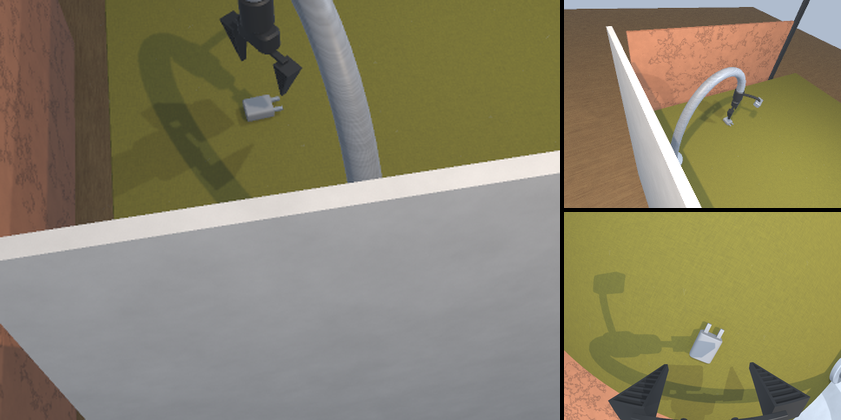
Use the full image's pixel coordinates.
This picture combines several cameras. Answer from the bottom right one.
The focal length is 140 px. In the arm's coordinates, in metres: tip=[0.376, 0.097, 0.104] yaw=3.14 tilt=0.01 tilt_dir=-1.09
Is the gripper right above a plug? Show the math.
Plug: pixel (706, 345)
Going straight down, the gripper lands at: (708, 343)
Error right in the picture ≈ -0.003 m
Error up in the picture ≈ -0.003 m
Picture right, in the arm's axes = (cos(yaw), sin(yaw)) = (cos(3.14), sin(3.14)) = (-1.000, 0.002)
Picture up, in the arm's axes = (-sin(yaw), cos(yaw)) = (-0.002, -1.000)
Move = error right * picture right + error up * picture up = -0.003 * (-1.000, 0.002) + (-0.003) * (-0.002, -1.000) = (0.003, 0.003) m
New position = tip + move = (0.376, 0.097) + (0.003, 0.003) = (0.379, 0.100) m
Distance to move = sqrt(0.003^2 + 0.003^2) = 0.004 m
Lined up (within 0.02 m)? 0.004 < 0.02, so yes
